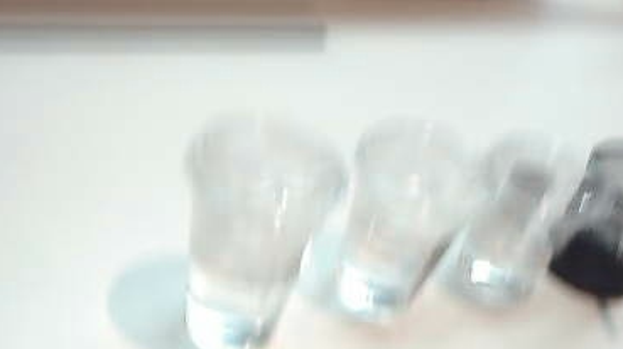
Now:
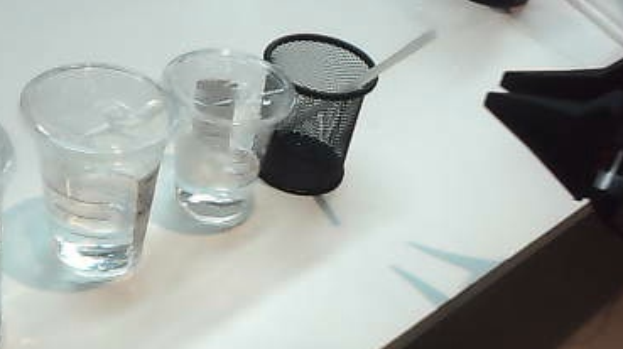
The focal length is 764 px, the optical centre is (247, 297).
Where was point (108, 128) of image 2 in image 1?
[427, 185]
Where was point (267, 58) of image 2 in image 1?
[592, 159]
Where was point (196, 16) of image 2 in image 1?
[522, 103]
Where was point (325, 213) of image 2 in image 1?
[604, 323]
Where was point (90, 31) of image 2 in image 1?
[418, 95]
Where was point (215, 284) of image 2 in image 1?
out of view
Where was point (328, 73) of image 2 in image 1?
out of view
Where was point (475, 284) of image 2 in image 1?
out of view
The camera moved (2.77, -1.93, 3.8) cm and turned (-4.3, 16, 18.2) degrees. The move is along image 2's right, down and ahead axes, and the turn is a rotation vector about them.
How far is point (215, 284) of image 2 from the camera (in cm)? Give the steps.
In image 1: out of view, so can't triangulate
Depth by eye ≈ 55.8 cm
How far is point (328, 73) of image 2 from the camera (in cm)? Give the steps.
In image 1: out of view, so can't triangulate
Depth by eye ≈ 62.4 cm
